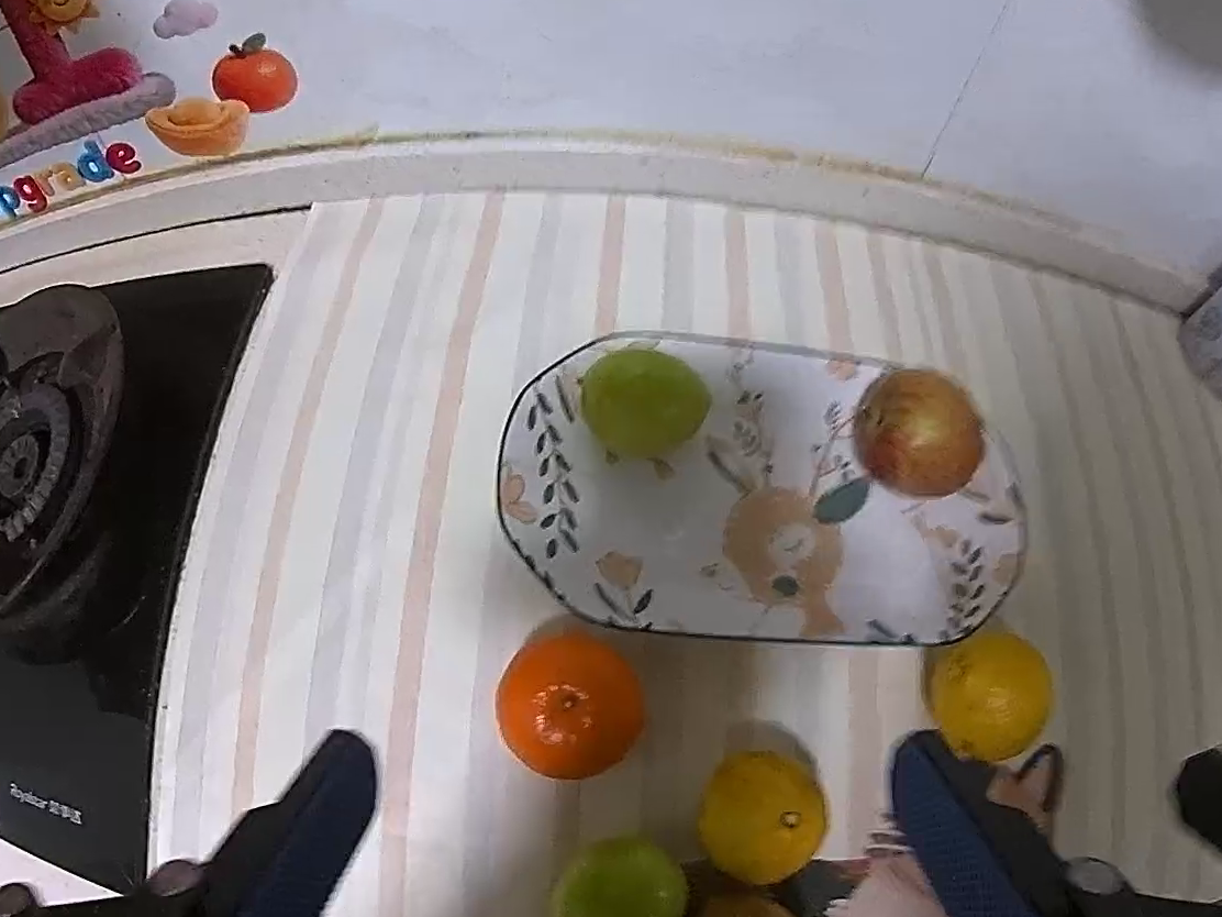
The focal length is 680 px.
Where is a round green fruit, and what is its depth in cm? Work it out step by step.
Location: (643, 402)
Edge pixels: (597, 357), (684, 443)
Size in the image = sqrt((684 - 597)**2 + (443 - 357)**2) = 122 px
Actual size ~ 5.8 cm
Distance from the camera = focal length * actual size / size in the image = 680 * 5.8 / 122 = 32.3 cm
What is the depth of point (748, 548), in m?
0.33
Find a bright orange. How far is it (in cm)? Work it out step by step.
Location: (568, 705)
Edge pixels: (513, 656), (624, 758)
Size in the image = sqrt((624 - 513)**2 + (758 - 656)**2) = 151 px
Actual size ~ 6.3 cm
Distance from the camera = focal length * actual size / size in the image = 680 * 6.3 / 151 = 28.4 cm
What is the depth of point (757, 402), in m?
0.36
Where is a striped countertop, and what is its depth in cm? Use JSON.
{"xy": [363, 501], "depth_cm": 33.8}
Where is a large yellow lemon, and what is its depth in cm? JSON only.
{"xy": [989, 694], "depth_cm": 26.7}
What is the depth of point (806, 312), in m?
0.39
